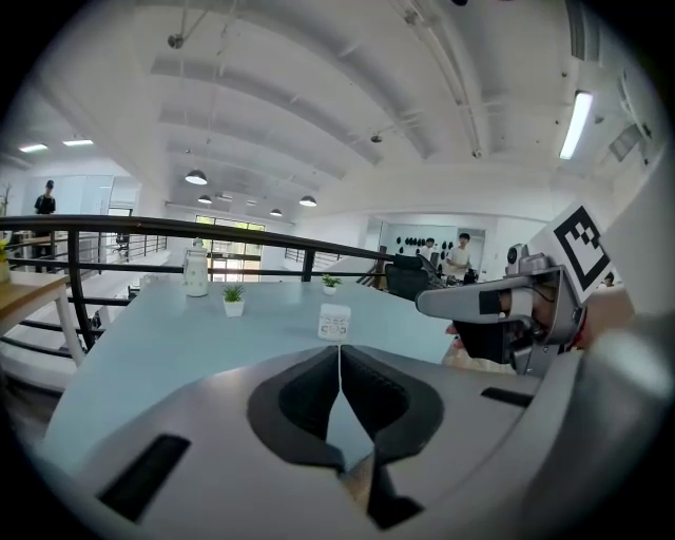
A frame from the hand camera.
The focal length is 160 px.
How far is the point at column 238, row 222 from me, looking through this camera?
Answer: The camera is 582.4 centimeters from the point at column 238, row 222.
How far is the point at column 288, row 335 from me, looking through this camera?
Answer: The camera is 36.1 centimeters from the point at column 288, row 335.
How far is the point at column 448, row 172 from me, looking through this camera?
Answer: The camera is 282.7 centimeters from the point at column 448, row 172.
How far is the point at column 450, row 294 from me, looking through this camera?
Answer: The camera is 10.9 centimeters from the point at column 450, row 294.
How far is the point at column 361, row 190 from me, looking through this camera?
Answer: The camera is 452.8 centimeters from the point at column 361, row 190.
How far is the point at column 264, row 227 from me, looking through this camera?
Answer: The camera is 638.4 centimeters from the point at column 264, row 227.
